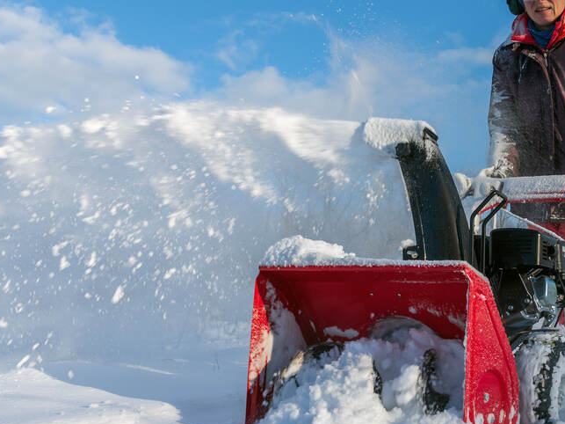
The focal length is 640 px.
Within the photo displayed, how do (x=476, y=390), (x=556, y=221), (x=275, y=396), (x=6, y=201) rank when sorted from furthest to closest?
1. (x=6, y=201)
2. (x=556, y=221)
3. (x=275, y=396)
4. (x=476, y=390)

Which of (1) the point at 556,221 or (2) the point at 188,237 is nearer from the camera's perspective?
(1) the point at 556,221

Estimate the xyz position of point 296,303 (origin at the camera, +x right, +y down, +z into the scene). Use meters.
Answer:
(0.06, 0.39, 2.68)

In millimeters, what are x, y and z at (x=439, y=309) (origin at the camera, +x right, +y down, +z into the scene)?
(610, 378, 2435)

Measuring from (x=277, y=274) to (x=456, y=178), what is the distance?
3.38ft

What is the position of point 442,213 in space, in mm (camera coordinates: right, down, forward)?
(637, 7, 2524)

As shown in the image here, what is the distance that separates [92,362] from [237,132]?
216 centimetres

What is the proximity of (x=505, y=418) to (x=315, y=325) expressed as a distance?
0.88 metres

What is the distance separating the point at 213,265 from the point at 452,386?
4242 mm

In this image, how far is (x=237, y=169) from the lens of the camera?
5675 mm

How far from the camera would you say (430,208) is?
254 cm

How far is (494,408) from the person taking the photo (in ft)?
6.95

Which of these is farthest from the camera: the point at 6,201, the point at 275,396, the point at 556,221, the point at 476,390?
the point at 6,201

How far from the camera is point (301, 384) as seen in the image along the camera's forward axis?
7.94 feet

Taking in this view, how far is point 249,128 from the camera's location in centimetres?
517

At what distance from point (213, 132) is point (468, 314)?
3.85 meters

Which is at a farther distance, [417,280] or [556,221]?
[556,221]

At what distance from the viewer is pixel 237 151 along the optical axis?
17.6 ft

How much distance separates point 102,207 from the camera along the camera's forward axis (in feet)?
18.7

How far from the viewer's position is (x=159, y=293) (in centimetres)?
600

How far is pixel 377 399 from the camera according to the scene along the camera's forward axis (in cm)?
225

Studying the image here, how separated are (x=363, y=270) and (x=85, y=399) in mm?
1825

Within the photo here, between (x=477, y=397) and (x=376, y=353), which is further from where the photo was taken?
(x=376, y=353)
